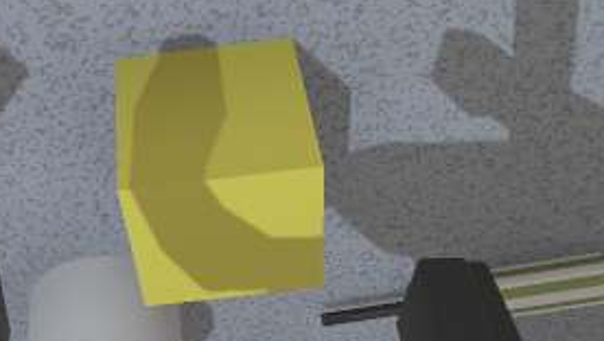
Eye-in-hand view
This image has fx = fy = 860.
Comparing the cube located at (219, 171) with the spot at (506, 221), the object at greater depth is the spot at (506, 221).
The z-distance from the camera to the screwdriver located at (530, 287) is 13 inches.
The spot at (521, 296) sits 13 inches from the camera.
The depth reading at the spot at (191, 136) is 8 inches.
